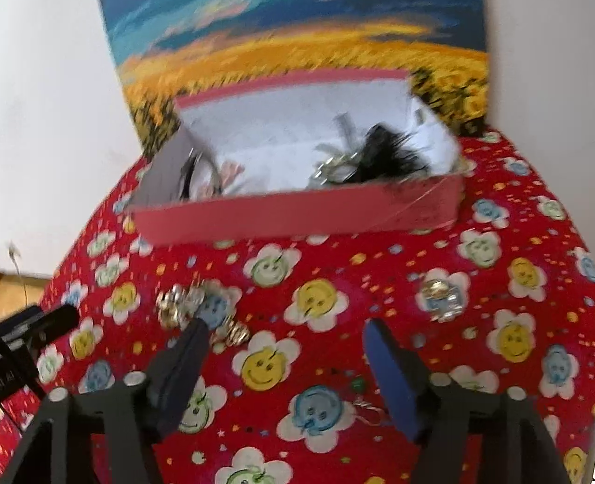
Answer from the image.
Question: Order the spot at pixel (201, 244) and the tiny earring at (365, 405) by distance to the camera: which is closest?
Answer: It's the tiny earring at (365, 405).

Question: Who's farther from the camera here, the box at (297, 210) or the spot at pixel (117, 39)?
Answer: The spot at pixel (117, 39).

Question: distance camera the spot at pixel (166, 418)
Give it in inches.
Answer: That's 2.5 in.

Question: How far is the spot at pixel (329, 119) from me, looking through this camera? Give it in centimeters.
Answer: That's 31.3 cm.

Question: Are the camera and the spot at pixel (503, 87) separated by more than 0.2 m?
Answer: Yes

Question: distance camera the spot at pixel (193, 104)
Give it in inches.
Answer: The camera is 11.6 in from the spot at pixel (193, 104).

